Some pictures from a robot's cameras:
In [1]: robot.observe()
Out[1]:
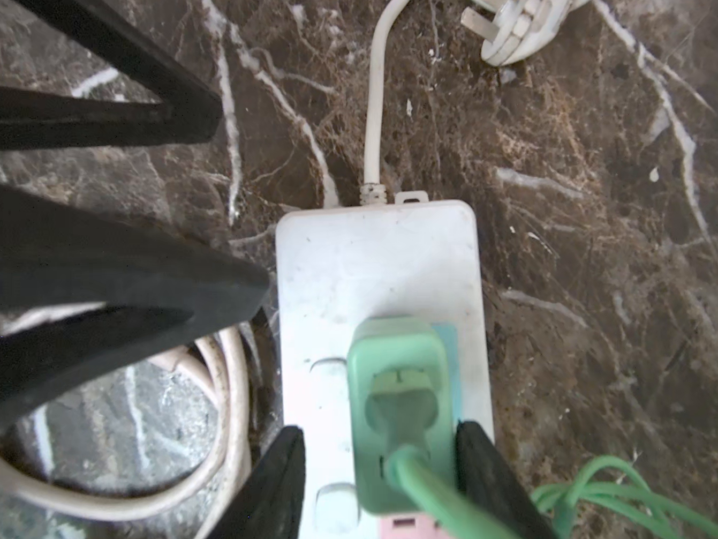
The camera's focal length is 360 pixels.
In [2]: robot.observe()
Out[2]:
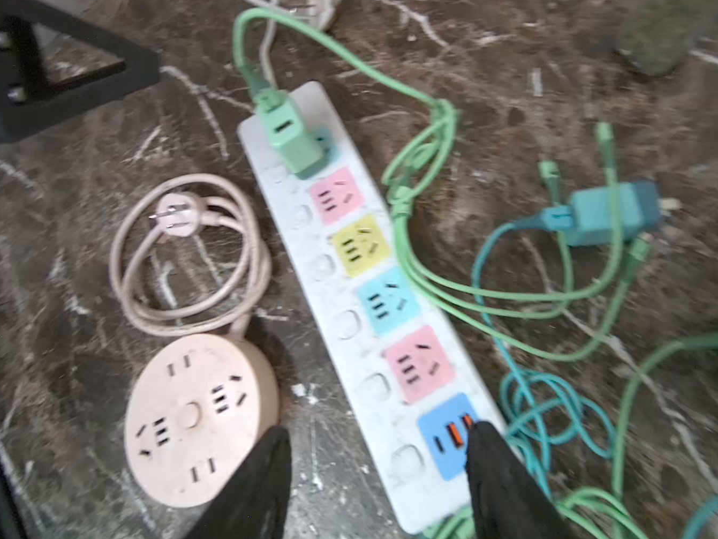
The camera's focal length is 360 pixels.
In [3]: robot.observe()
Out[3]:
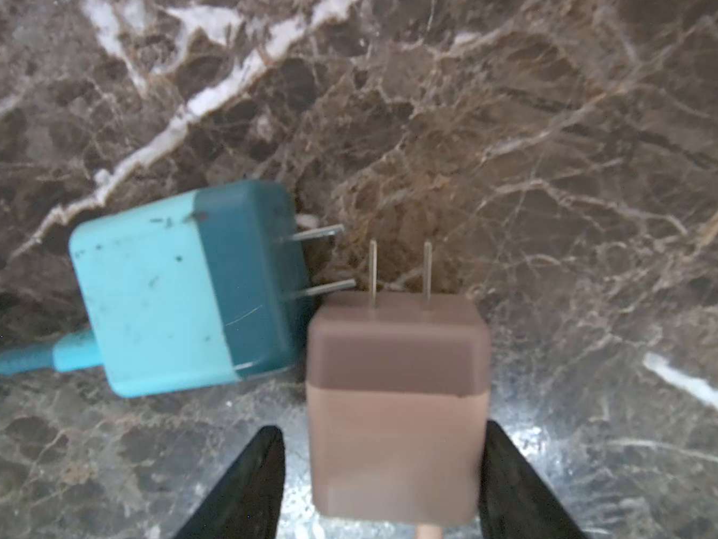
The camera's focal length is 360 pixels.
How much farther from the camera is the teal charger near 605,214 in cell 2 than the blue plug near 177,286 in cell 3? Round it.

14 centimeters.

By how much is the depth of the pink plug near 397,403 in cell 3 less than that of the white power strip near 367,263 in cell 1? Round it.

6 centimeters.

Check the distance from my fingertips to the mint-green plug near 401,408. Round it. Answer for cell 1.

Approx. 2 centimeters.

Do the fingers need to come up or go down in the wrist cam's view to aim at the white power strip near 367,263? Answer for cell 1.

Up.

